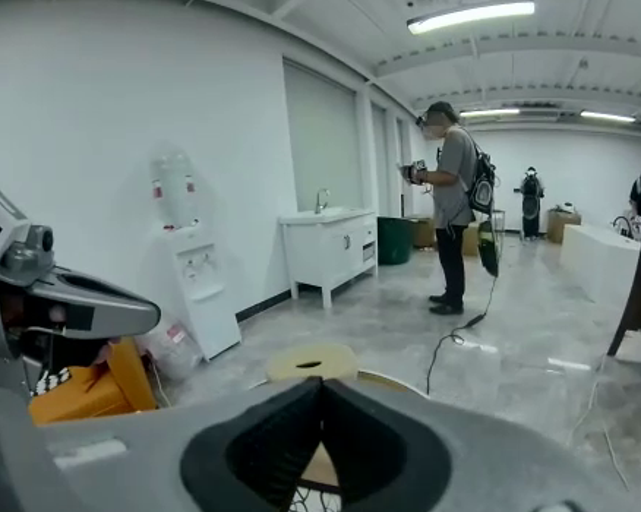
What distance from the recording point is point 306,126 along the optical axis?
7.465 feet

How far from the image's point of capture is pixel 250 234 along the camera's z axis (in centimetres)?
178.7

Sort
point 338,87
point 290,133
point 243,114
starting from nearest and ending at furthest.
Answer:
point 243,114
point 290,133
point 338,87

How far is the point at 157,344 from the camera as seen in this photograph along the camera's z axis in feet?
3.46

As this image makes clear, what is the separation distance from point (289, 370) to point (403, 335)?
3.767 ft

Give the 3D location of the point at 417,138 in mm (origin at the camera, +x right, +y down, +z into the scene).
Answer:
(2096, -2575, 4299)

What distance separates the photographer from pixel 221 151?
4.962 ft

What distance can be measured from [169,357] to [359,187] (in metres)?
3.03

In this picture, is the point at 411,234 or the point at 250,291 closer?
the point at 250,291

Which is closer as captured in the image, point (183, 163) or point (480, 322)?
point (183, 163)

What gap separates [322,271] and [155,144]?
5.020 feet

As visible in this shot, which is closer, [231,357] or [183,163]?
[183,163]

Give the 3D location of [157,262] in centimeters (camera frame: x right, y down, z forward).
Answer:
(-102.9, 3.2, 121.7)

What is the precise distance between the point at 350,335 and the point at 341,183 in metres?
2.05

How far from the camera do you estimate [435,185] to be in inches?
54.34

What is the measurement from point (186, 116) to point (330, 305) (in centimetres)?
184.4

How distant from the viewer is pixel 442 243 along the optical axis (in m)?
1.46

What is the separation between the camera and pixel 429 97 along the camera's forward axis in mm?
3477

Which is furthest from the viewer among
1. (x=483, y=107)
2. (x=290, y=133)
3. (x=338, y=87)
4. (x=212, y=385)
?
(x=483, y=107)

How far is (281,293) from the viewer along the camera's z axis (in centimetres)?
210.2

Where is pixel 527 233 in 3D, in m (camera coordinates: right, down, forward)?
(4.122, -0.501, 3.456)

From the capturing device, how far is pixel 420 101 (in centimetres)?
361.3

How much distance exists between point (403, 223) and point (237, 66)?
2.41 meters
